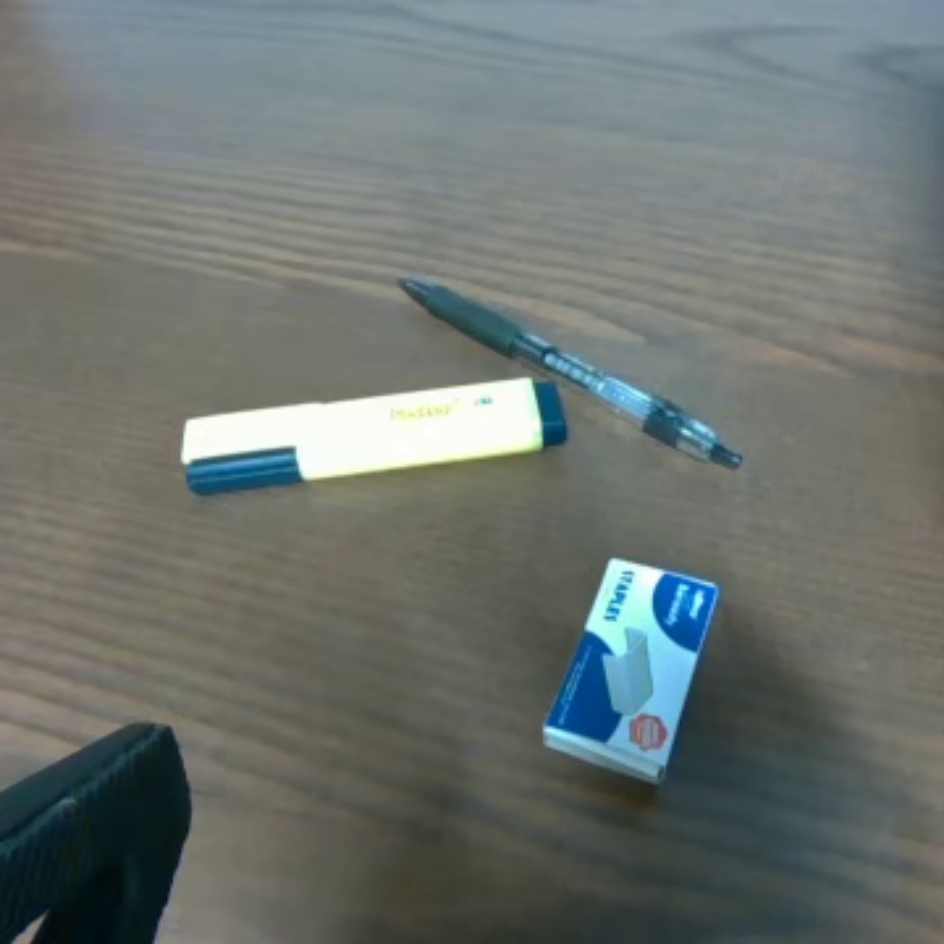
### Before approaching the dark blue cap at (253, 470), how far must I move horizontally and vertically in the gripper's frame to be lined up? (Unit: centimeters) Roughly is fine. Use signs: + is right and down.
[-10, 4]

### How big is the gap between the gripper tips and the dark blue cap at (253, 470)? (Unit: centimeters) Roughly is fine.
19

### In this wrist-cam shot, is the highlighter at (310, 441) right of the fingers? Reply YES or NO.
NO

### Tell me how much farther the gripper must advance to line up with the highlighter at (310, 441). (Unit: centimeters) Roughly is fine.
17

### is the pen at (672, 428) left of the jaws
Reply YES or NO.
NO

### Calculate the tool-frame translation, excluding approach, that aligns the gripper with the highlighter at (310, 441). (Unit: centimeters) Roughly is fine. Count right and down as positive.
[-8, 3]

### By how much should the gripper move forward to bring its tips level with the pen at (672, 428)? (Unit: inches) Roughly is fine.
7

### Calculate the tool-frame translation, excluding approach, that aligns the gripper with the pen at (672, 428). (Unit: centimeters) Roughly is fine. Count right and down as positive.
[3, 4]

